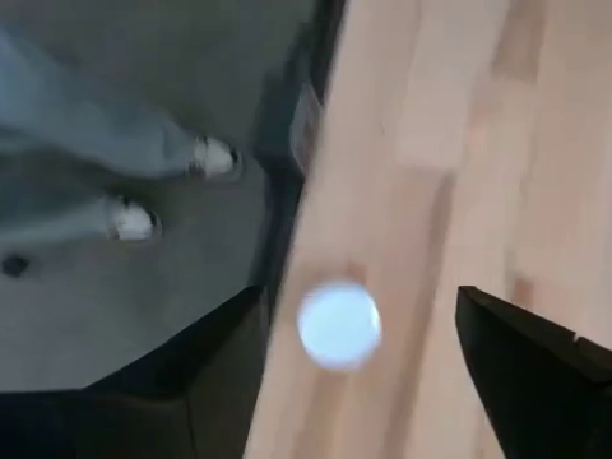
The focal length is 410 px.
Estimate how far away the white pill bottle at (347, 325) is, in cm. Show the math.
True span ~ 3.8 cm
Opposite edges: (297, 325), (380, 325)
Span in pixels = 380 - 297 = 83 px
Depth = focal length * true span / span in pixels = 410 * 3.8 / 83 = 18.8 cm
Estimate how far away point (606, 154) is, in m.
0.260
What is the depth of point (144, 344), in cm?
113.2
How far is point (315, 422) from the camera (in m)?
0.255
